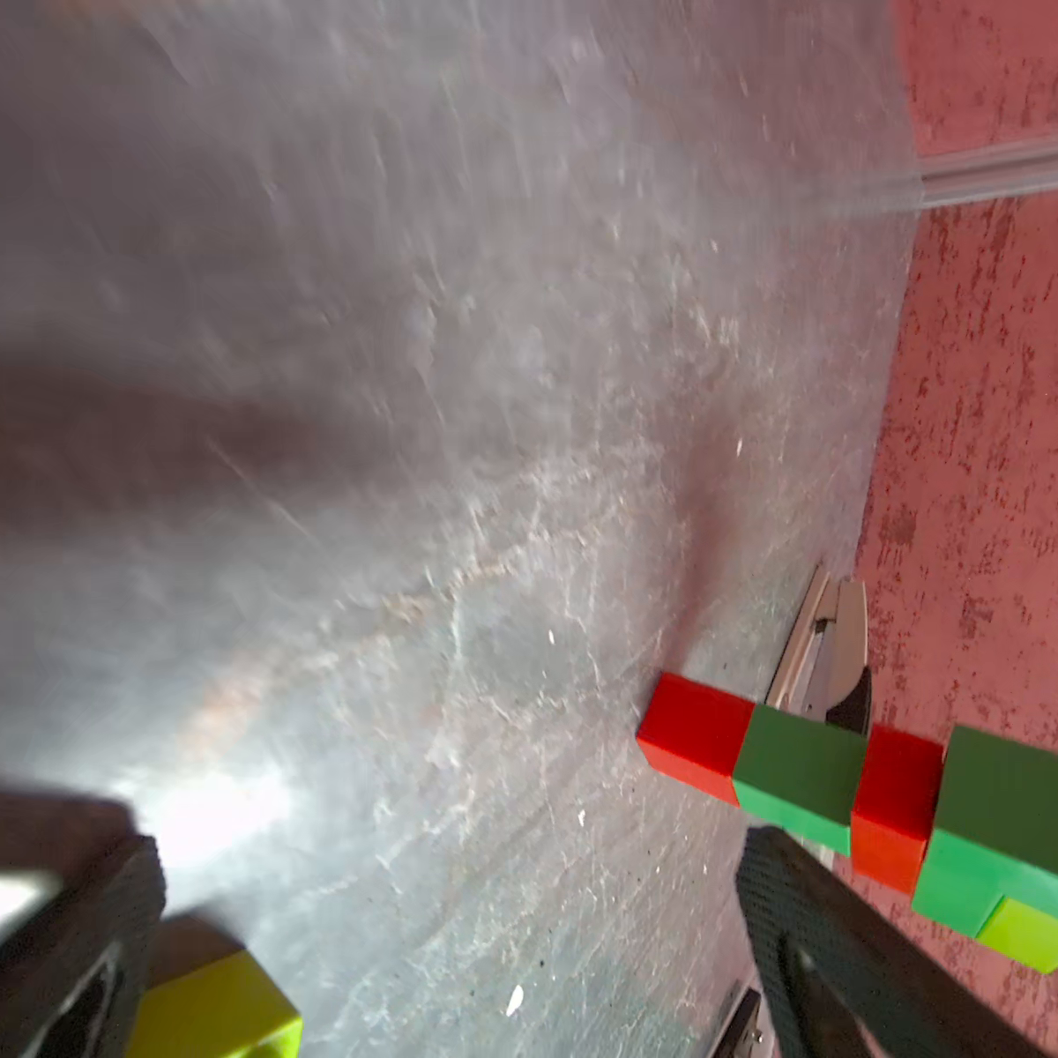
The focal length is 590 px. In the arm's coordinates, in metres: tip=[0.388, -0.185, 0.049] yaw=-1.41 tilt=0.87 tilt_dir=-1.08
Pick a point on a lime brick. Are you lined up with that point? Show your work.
Lime brick: pixel (218, 1009)
Spot straight below the gripper: (311, 764)
Gap right in the image: about -0.027 m
Gap up in the image: about -0.028 m
Image right, in the arm's axes = (cos(yaw), sin(yaw)) = (cos(-1.41), sin(-1.41)) = (0.160, -0.987)
Image up, in the arm's axes = (-sin(yaw), cos(yaw)) = (0.987, 0.160)
Move = gap right * image right + gap up * image up = -0.027 * (0.160, -0.987) + (-0.028) * (0.987, 0.160) = (-0.032, 0.022) m
Target = tip + move = (0.388, -0.185) + (-0.032, 0.022) = (0.356, -0.163) m
Length of the move = sqrt((-0.032)^2 + 0.022^2) = 0.039 m
Lined up (within 0.02 m)? 0.039 >= 0.02, so no
